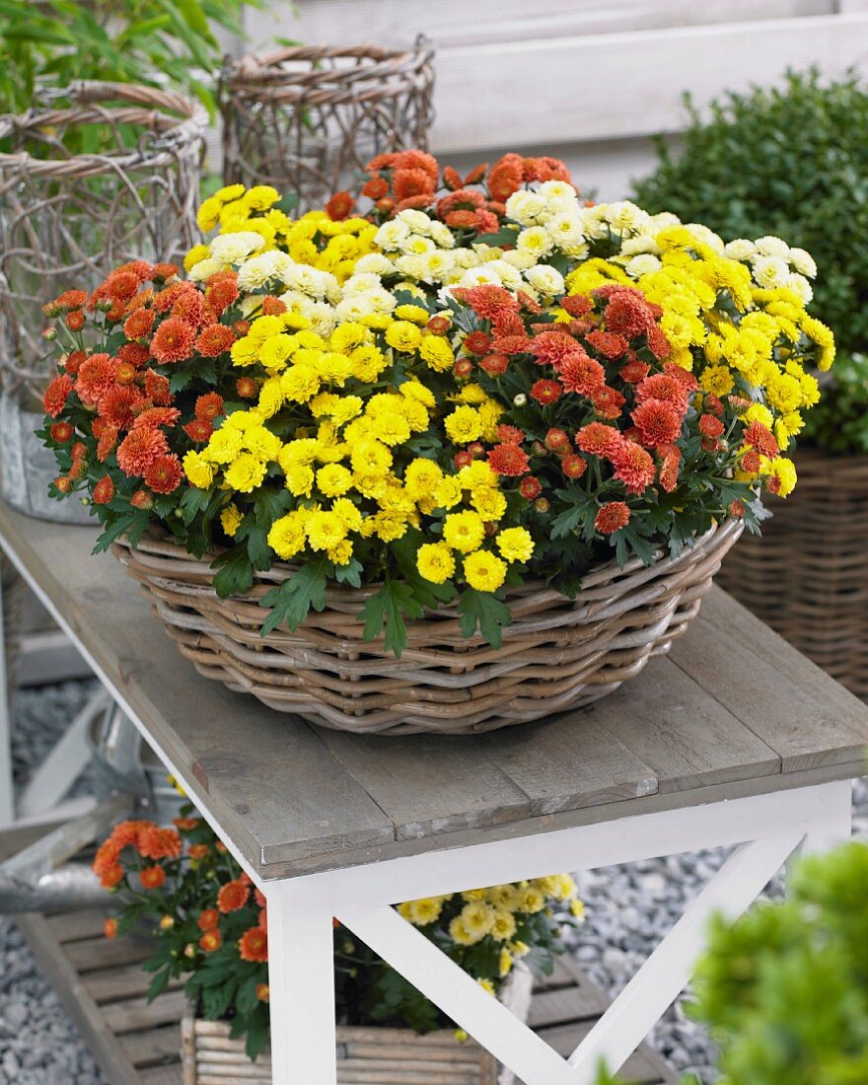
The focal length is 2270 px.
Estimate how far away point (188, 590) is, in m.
1.536
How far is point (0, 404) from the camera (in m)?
2.038
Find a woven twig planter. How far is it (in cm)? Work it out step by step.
Pixel: (434, 648)
Edge pixels: (182, 648), (686, 626)
Span in pixels = √((686 − 182)² + (648 − 626)²) = 504 px
Physical span ≈ 33.9 cm
Depth = focal length × physical span / span in pixels = 2270 × 33.9 / 504 = 152.7 cm
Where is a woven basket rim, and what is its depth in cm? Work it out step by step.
Pixel: (524, 589)
Edge pixels: (116, 542), (737, 529)
Span in pixels = √((737 − 116)² + (542 − 529)²) = 621 px
Physical span ≈ 40.8 cm
Depth = focal length × physical span / span in pixels = 2270 × 40.8 / 621 = 149.1 cm
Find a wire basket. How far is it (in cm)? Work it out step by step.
Pixel: (323, 112)
Edge pixels: (225, 139), (433, 85)
Span in pixels = √((433 − 225)² + (139 − 85)²) = 215 px
Physical span ≈ 21.8 cm
Depth = focal length × physical span / span in pixels = 2270 × 21.8 / 215 = 230.2 cm
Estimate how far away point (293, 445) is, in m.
1.452
